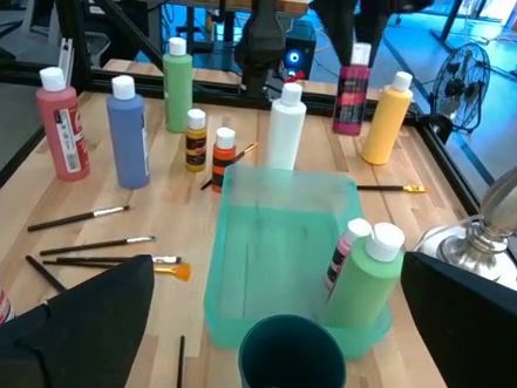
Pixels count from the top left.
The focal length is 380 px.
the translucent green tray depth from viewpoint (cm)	58.0
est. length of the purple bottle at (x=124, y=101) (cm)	16.4
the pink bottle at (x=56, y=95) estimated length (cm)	16.4
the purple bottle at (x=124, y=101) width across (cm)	4.4
